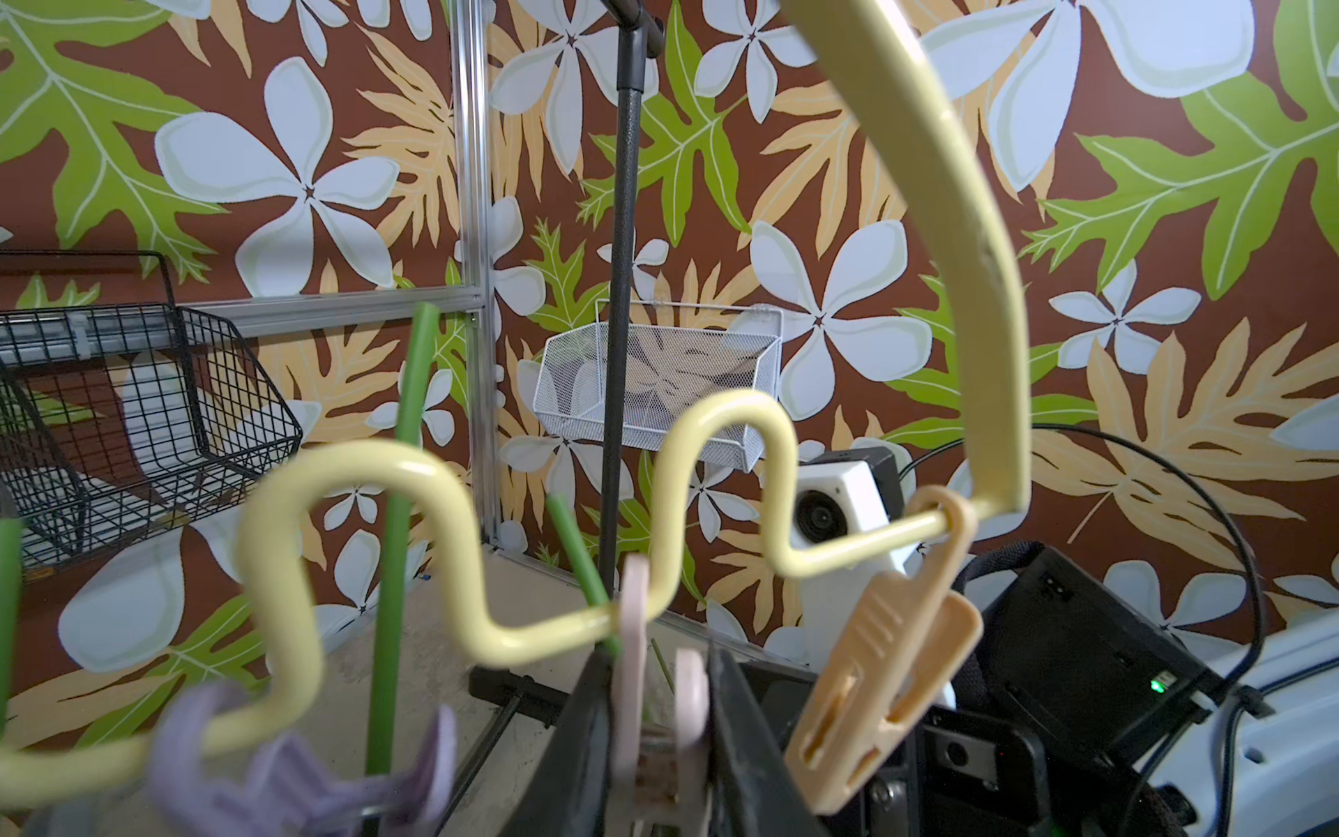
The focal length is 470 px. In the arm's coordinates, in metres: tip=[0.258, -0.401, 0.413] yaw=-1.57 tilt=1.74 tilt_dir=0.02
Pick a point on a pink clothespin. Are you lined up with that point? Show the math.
Pink clothespin: pixel (632, 638)
Going straight down, the gripper lands at: (665, 676)
Offset right in the picture ≈ -0.007 m
Offset up in the picture ≈ -0.011 m (measured parallel to the ground, though from here the point appears above the landing spot)
Picture right, in the arm's axes = (cos(yaw), sin(yaw)) = (cos(-1.57), sin(-1.57)) = (0.001, -1.000)
Picture up, in the arm's axes = (-sin(yaw), cos(yaw)) = (1.000, 0.001)
Move = offset right × picture right + offset up × picture up = -0.007 × (0.001, -1.000) + (-0.011) × (1.000, 0.001) = (-0.011, 0.007) m
Goal = tip + move = (0.258, -0.401) + (-0.011, 0.007) = (0.247, -0.394) m
Length of the move = √((-0.011)² + 0.007²) = 0.013 m
Lined up (within 0.02 m)? 0.013 < 0.02, so yes
